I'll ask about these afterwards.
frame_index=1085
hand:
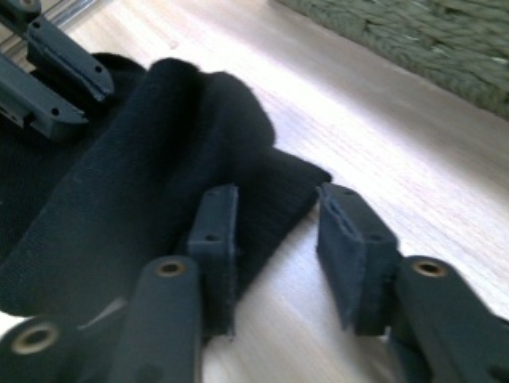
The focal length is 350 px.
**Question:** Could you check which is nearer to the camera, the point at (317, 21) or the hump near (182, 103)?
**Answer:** the hump near (182, 103)

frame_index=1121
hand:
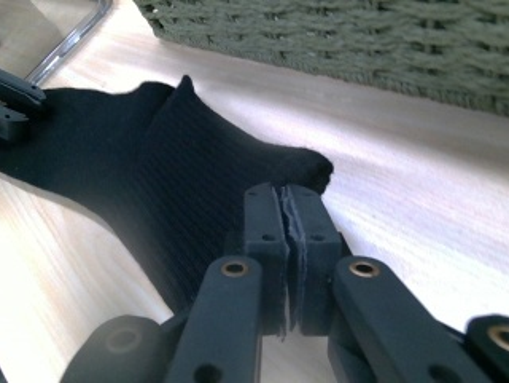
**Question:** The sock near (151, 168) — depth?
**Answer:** 17.4 centimeters

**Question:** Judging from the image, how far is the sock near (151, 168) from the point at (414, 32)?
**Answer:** 12.9 centimeters

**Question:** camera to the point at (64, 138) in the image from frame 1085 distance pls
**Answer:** 12.6 centimeters

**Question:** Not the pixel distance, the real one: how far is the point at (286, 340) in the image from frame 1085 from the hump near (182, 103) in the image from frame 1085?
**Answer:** 7.4 centimeters

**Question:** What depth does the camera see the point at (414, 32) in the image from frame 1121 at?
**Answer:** 12.6 centimeters

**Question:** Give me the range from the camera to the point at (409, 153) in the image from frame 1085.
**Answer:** 11.8 centimeters

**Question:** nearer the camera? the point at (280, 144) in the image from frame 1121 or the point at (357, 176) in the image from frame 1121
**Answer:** the point at (357, 176) in the image from frame 1121

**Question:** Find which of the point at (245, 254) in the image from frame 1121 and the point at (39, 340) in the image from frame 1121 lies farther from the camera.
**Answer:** the point at (39, 340) in the image from frame 1121

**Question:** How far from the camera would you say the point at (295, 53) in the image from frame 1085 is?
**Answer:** 15.0 centimeters

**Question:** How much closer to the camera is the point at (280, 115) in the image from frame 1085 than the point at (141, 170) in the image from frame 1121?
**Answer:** 4.0 centimeters

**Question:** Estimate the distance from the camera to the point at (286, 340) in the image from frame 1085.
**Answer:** 10.1 centimeters

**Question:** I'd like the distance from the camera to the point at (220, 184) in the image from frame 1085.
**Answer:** 9.4 centimeters

